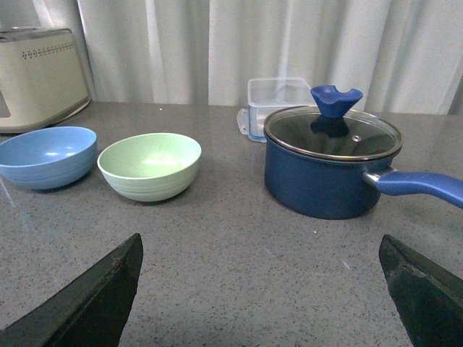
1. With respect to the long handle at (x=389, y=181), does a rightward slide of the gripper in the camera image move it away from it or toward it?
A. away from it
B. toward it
B
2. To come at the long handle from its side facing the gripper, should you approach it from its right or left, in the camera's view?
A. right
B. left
B
